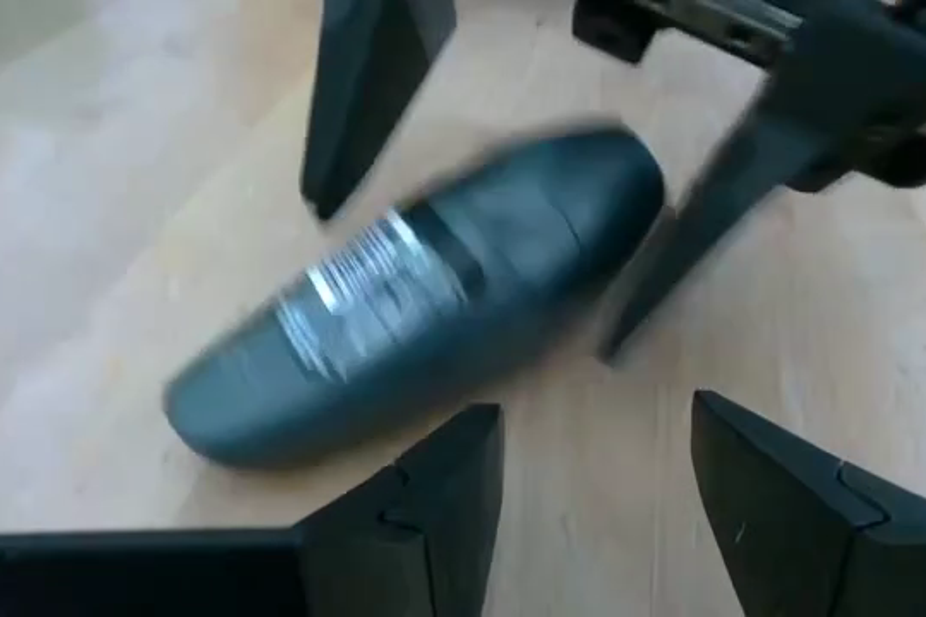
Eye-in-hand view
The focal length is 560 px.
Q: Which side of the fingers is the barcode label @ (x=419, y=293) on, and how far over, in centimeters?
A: 3.5 cm left
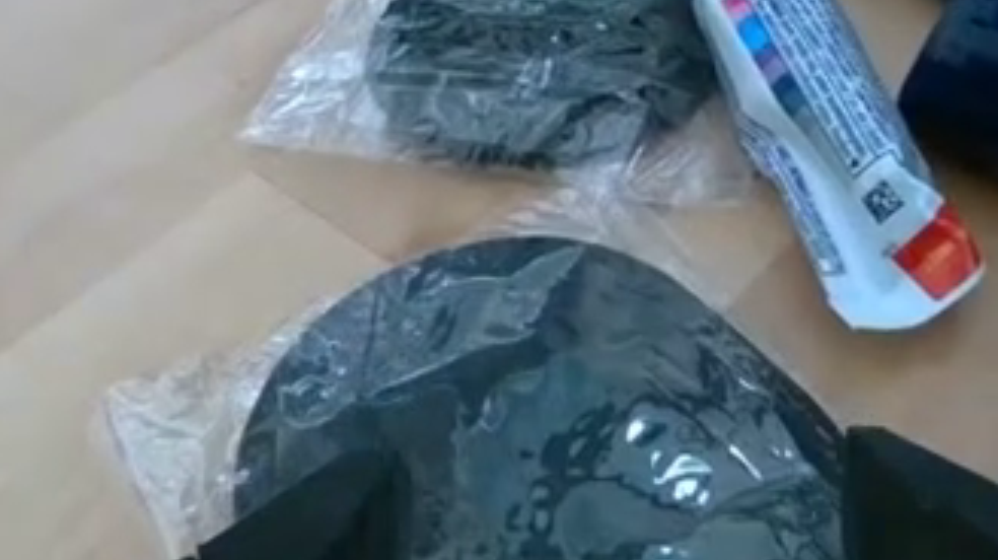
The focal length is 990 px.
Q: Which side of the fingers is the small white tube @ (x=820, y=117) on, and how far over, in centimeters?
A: 3.5 cm right
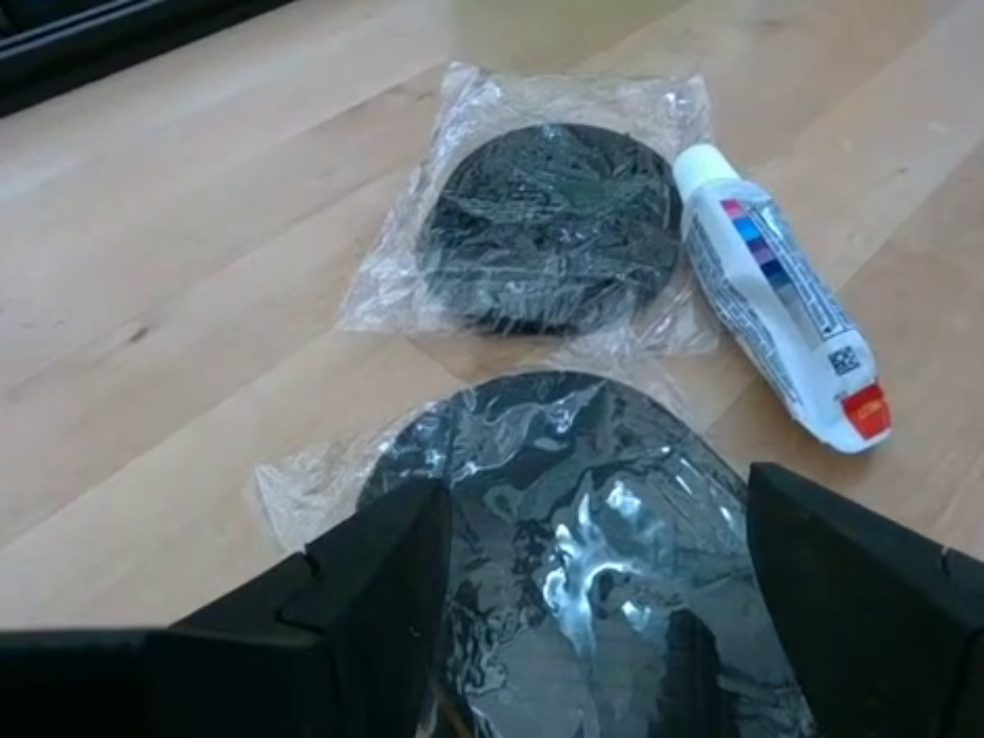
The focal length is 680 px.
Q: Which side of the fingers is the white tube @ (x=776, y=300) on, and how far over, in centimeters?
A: 4.1 cm right
